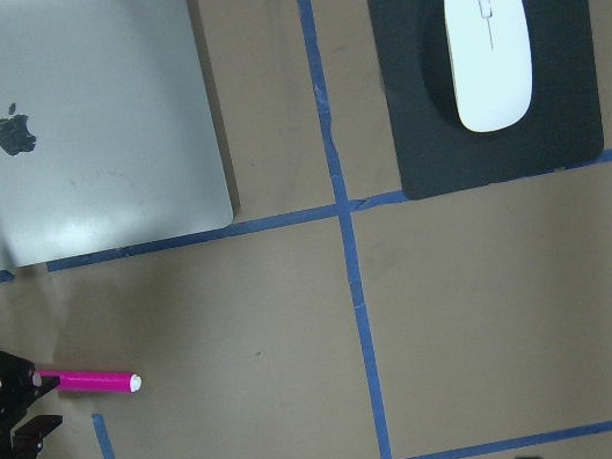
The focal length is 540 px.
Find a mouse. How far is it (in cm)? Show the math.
Pixel: (489, 64)
Edges: (451, 68), (531, 58)
Size in pixels = sqrt((531 - 451)**2 + (68 - 58)**2) = 81 px
Actual size ~ 6.0 cm
Depth = focal length * actual size / size in pixels = 540 * 6.0 / 81 = 40.0 cm
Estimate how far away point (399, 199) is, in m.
0.440
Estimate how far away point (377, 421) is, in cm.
48.3
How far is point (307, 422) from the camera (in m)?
0.482
